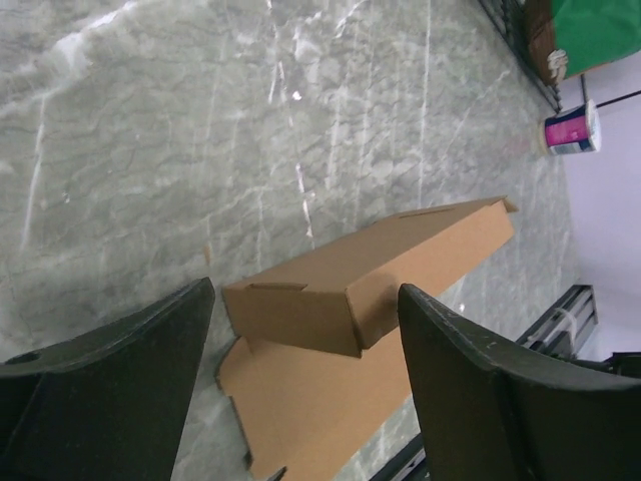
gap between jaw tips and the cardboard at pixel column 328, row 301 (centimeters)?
1.3 cm.
